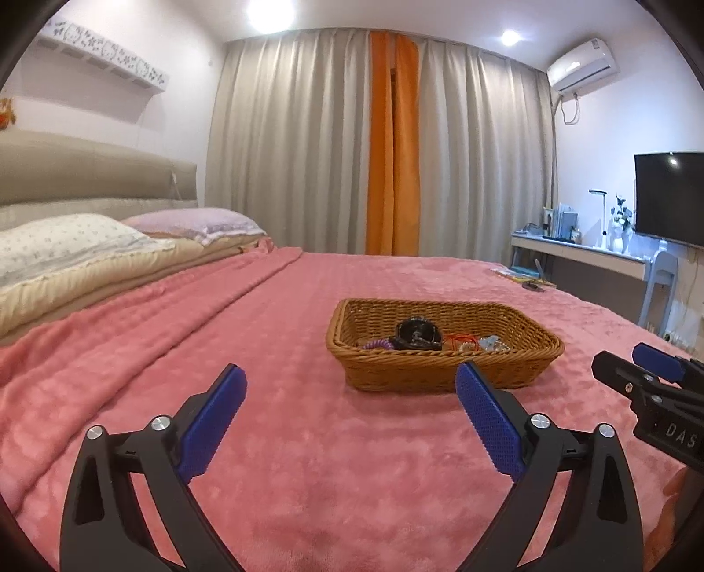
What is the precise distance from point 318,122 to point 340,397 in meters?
2.165

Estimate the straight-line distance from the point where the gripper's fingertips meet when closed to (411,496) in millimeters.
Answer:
122

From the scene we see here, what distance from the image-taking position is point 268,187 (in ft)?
6.541

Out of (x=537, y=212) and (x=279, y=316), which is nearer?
(x=279, y=316)

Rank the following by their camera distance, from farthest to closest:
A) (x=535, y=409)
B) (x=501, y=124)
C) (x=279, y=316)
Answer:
(x=501, y=124) > (x=279, y=316) > (x=535, y=409)

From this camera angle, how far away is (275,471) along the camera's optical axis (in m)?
0.168

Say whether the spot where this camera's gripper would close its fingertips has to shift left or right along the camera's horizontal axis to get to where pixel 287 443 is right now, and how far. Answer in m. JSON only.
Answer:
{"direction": "left", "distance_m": 0.055}

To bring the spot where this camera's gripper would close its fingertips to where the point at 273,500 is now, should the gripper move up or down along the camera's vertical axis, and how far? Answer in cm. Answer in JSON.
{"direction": "down", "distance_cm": 11.1}

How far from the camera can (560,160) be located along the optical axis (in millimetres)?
1732

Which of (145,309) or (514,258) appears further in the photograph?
(514,258)

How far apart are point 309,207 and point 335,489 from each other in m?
2.041

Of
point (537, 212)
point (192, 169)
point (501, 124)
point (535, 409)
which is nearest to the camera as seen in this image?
point (535, 409)

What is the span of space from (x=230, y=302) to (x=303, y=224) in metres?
1.585

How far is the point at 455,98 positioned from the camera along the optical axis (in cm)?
177.2

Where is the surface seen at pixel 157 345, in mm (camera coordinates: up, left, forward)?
(-79, 281, 313)

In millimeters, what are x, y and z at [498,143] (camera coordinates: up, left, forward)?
(1285, -1279, 1849)

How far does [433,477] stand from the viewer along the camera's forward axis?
0.542 feet

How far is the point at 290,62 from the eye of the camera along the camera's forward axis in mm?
1669

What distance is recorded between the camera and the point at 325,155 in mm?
1894

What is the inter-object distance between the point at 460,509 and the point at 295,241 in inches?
82.10

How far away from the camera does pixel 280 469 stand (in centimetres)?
17.1

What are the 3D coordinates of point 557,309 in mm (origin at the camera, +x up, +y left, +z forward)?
(-52, -554, 576)

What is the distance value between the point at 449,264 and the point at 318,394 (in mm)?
1151

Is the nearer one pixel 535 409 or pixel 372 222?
pixel 535 409

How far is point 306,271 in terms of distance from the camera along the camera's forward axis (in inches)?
37.55

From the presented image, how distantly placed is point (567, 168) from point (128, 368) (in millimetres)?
2895

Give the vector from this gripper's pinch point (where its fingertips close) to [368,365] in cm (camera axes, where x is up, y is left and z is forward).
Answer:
(-3.7, -1.7, 12.1)
